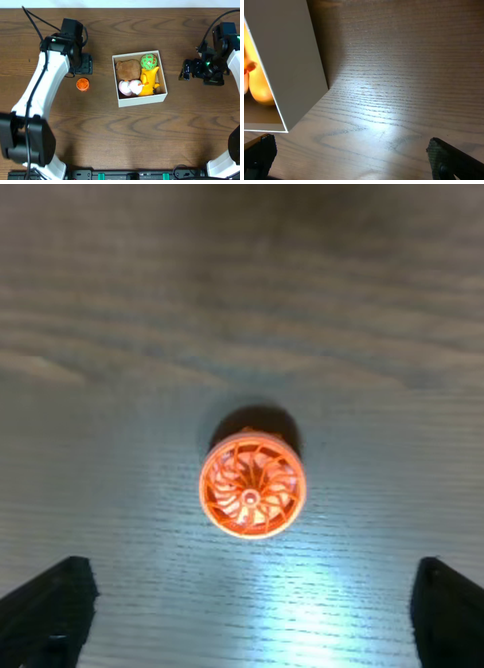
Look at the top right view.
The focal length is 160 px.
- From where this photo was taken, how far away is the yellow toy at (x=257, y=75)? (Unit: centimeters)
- approximately 18.8 centimeters
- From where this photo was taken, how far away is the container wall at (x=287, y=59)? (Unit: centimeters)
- approximately 16.1 centimeters
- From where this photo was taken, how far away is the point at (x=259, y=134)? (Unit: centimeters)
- approximately 33.7 centimeters
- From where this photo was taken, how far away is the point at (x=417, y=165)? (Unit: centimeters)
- approximately 27.2 centimeters
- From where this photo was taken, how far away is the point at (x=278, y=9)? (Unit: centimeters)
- approximately 15.1 centimeters
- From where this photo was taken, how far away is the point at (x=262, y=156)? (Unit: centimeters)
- approximately 8.0 centimeters
